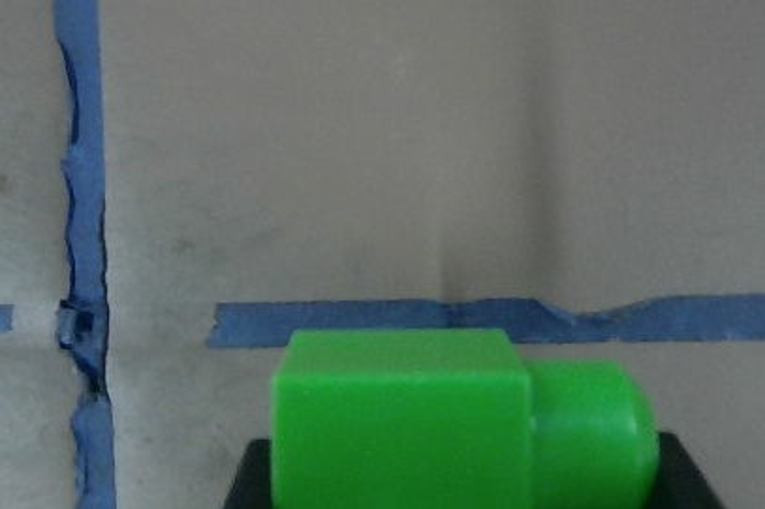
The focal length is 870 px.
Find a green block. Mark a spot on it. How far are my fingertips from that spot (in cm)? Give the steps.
Where the fingertips would meet: at (461, 485), depth ≈ 16.0 cm
Green block: at (425, 447), depth ≈ 12.5 cm
Ahead = object depth − fingertip depth = 12.5 − 16.0 = -3.5 cm
Right of the fingertips ≈ -0.7 cm
Down from the fingertips ≈ -1.8 cm
Distance = √(ahead² + right² + down²) = √((-3.5)² + (-0.7)² + (-1.8)²) = 4.0 cm
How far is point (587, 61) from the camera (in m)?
0.190
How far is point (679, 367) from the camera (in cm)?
19.1
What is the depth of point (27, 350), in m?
0.198
